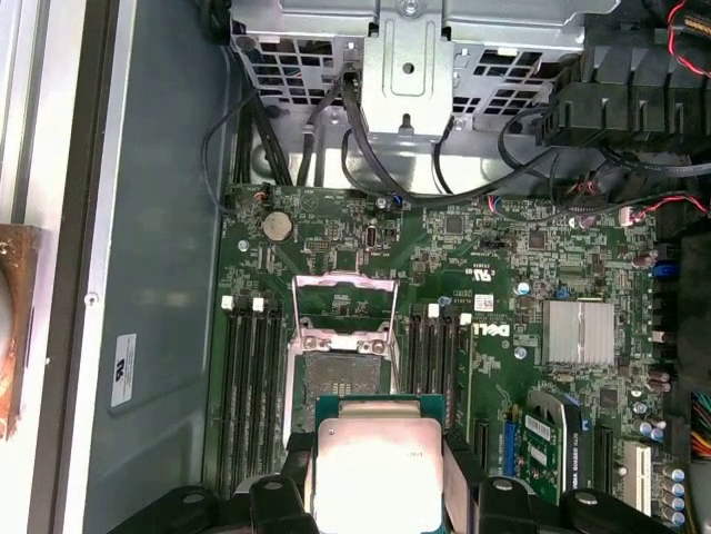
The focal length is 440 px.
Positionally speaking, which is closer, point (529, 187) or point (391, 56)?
point (391, 56)

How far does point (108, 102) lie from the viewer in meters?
0.162

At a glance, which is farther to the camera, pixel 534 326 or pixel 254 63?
pixel 534 326

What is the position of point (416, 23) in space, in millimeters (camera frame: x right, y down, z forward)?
(34, -133, 235)

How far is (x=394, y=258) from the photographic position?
0.307m

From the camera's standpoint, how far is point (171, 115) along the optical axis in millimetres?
217

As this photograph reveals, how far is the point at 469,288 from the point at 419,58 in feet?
0.495

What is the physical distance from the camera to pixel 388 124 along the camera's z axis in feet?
0.759

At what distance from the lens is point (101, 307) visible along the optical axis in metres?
0.156

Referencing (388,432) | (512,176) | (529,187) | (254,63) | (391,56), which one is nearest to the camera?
(388,432)

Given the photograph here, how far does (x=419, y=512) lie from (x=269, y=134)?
0.268m

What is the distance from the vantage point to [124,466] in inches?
7.76

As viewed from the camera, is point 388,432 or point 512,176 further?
point 512,176

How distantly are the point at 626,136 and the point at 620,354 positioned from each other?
0.481ft

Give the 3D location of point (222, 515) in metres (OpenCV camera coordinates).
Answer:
(-0.030, 0.056, 0.101)

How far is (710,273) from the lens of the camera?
10.04 inches

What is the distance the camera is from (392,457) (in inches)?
5.78

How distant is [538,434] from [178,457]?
21.3cm

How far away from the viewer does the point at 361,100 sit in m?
0.233

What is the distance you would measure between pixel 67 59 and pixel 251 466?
339mm

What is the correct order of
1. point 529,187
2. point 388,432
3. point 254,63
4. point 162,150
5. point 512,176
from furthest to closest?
point 529,187 > point 512,176 > point 254,63 > point 162,150 > point 388,432

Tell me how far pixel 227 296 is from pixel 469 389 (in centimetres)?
17.4

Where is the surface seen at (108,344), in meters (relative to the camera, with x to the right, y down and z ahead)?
(-0.100, 0.030, 0.179)
